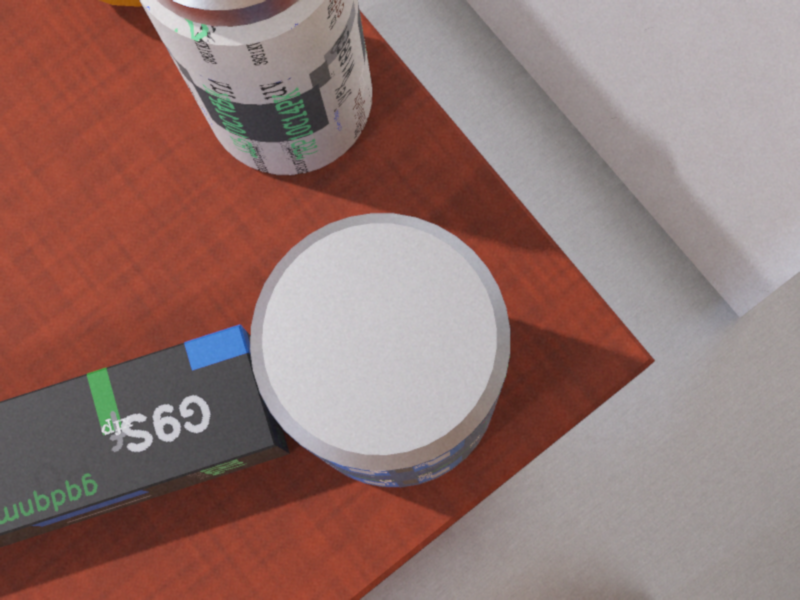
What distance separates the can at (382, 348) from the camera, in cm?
35.8 cm

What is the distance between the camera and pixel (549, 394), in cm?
46.3 cm

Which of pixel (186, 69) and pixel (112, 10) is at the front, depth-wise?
pixel (186, 69)

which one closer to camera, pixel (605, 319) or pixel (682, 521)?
pixel (605, 319)

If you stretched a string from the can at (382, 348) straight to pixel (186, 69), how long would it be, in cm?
10.9 cm

